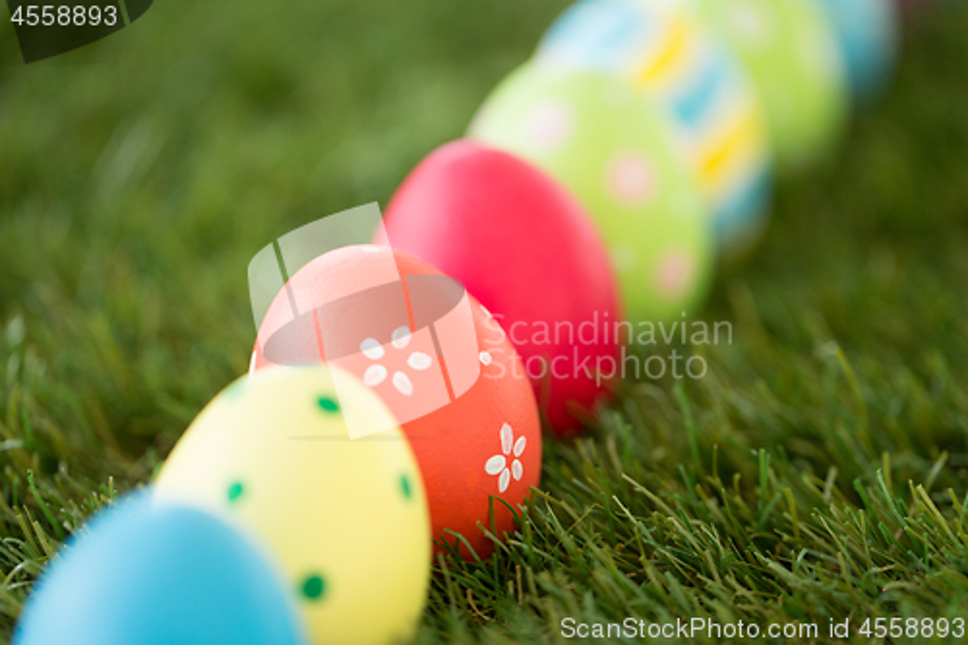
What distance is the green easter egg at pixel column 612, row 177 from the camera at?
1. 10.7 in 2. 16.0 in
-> 1
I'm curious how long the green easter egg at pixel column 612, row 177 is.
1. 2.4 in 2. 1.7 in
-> 1
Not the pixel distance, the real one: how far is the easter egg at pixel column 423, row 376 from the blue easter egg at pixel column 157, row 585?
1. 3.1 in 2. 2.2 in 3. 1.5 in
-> 2
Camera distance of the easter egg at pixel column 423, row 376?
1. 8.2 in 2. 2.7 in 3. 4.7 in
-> 1
